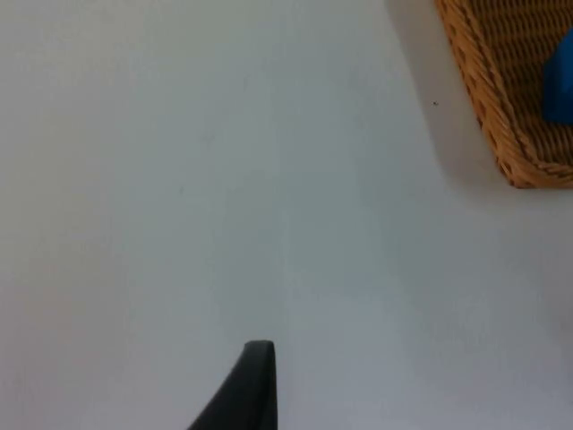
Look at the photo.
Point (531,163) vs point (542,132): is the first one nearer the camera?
Yes.

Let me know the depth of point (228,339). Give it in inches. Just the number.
14.4

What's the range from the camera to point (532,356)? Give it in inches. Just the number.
14.5

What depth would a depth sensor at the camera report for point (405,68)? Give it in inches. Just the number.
17.8

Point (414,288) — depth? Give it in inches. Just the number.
15.1

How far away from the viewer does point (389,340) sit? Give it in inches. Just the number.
14.5

